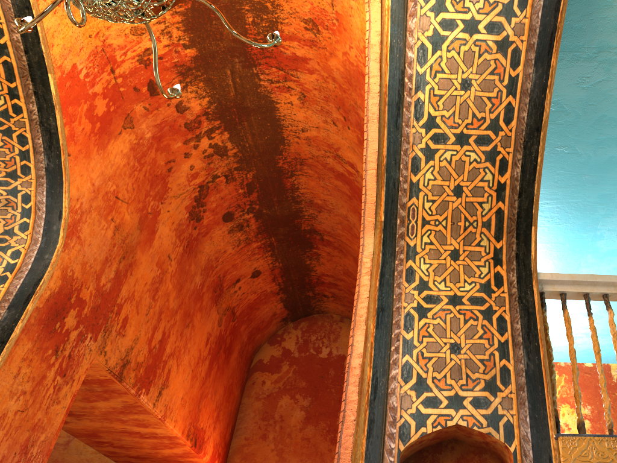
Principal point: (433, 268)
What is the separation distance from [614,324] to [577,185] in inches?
68.1

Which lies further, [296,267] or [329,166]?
[296,267]

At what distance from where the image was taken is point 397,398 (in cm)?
297

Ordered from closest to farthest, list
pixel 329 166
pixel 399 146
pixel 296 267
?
1. pixel 399 146
2. pixel 329 166
3. pixel 296 267

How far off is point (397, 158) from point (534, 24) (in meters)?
1.19

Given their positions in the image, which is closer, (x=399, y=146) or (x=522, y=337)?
(x=522, y=337)

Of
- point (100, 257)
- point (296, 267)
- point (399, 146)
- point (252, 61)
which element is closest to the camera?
point (399, 146)

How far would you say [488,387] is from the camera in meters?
3.04

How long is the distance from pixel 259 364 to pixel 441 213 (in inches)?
205

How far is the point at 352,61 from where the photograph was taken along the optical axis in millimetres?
4182

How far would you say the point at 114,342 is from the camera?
407 centimetres

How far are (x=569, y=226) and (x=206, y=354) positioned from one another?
4.32 metres

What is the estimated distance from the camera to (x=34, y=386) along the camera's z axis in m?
3.22

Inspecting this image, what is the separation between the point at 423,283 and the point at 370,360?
2.11 feet

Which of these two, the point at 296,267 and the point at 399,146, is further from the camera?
the point at 296,267

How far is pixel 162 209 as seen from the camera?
4.72 m

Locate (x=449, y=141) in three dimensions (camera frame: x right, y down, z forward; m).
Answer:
(0.10, -0.86, 3.48)

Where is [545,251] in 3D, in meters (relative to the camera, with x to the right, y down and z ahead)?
(1.23, -0.18, 5.59)

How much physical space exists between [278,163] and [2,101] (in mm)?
2517

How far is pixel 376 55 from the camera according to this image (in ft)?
10.7

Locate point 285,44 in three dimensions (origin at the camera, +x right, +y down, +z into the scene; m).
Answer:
(-1.31, -1.95, 4.47)

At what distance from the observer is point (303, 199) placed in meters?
6.11

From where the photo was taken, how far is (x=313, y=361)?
25.5 ft
